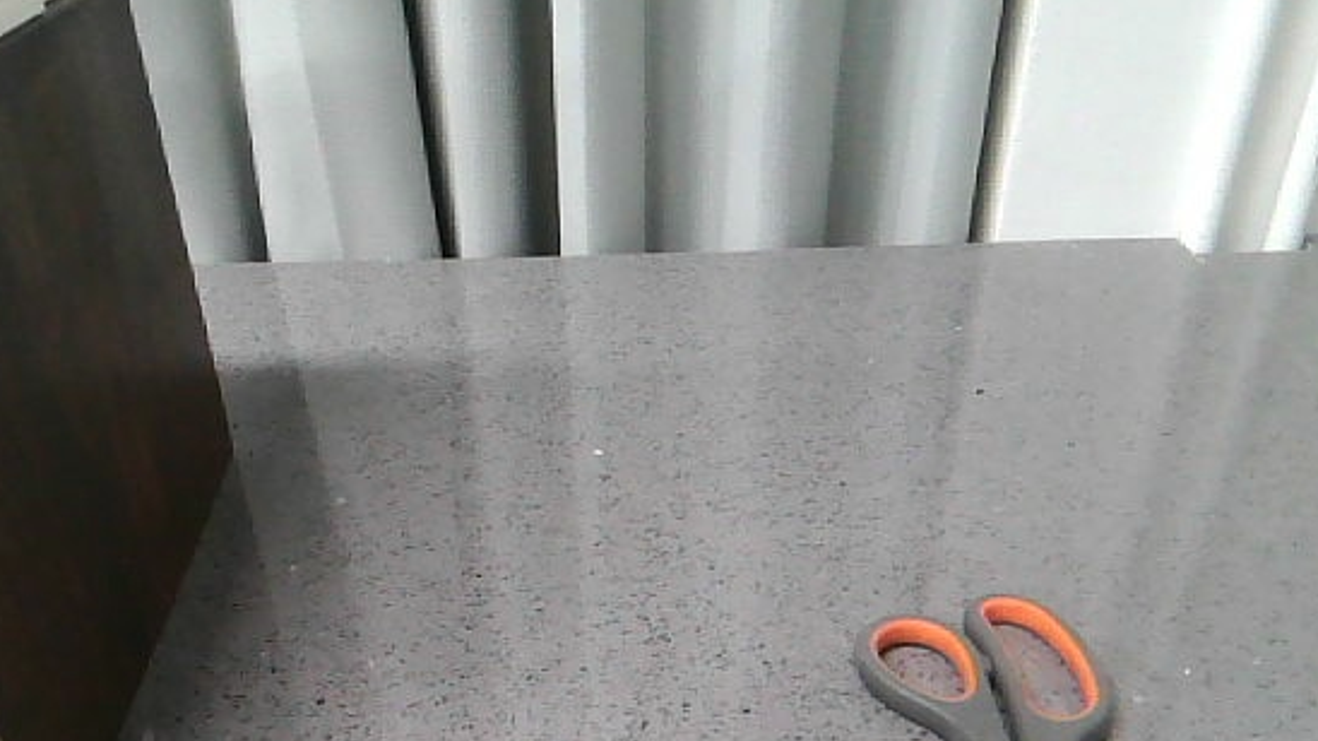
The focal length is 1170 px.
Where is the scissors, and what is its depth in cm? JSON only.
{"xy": [1032, 737], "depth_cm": 36.8}
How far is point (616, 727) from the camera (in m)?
0.393
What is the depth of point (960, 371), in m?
0.593
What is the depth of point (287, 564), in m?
0.479
